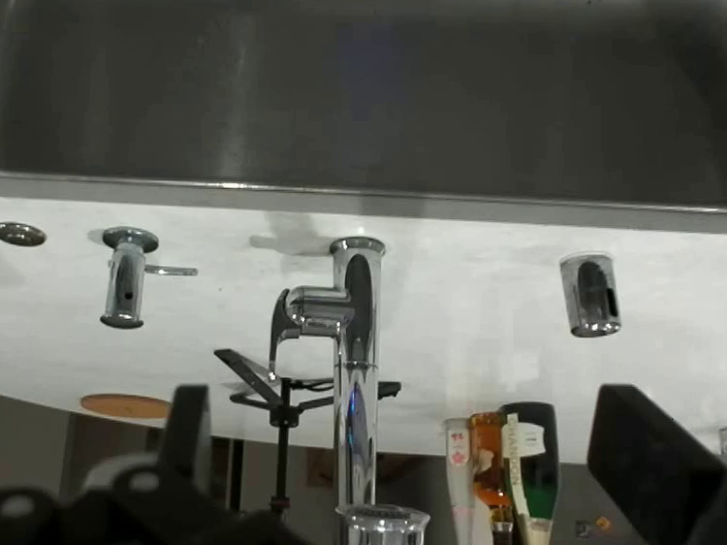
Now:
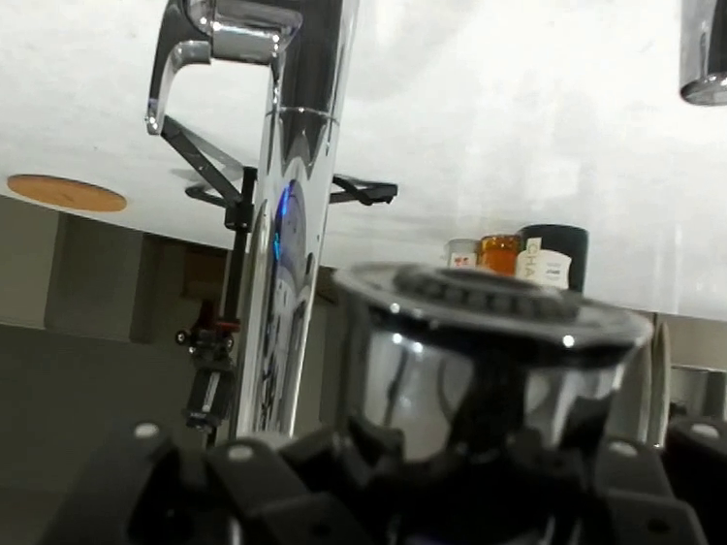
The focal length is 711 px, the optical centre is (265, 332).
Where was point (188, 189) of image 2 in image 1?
[232, 396]
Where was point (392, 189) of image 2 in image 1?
[396, 386]
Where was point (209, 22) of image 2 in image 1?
[298, 317]
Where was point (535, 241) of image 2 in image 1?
[513, 416]
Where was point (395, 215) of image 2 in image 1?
[400, 404]
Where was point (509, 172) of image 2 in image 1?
[481, 369]
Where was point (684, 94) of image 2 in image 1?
[574, 332]
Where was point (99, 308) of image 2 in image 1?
hidden
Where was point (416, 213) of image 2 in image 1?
[415, 402]
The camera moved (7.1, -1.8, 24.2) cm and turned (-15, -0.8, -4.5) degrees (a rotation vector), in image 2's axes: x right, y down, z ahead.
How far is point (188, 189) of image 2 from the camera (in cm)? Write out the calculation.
Same point in image 1: (232, 396)
Lens distortion: small
Without the rotation = (232, 396) rotated by (15, 0.8, 4.5) degrees = (244, 206)
Shift in x = 244 - 188 = 56 px
Pixels from centre = 244 - 265 = -21 px
Depth = (focal length * move right - pixels from centre * move ahead) / shift = (711 * 7.1 - (-21) * 24.2) / 56 = (5048.1 - (-508.2)) / 56 = 5556.3 / 56 = 99.2 cm
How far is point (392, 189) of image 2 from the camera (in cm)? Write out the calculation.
Same point in image 1: (396, 386)
Lens distortion: small
Without the rotation = (396, 386) rotated by (15, 0.8, 4.5) degrees = (411, 209)
Shift in y = 209 - 189 = 20 px
Pixels from centre = 209 - 332 = -123 px
Depth = (focal length * move down - pixels from centre * move ahead) / shift = (711 * (-1.8) - (-123) * 24.2) / 20 = (-1279.8 - (-2976.6)) / 20 = 1696.8 / 20 = 84.8 cm
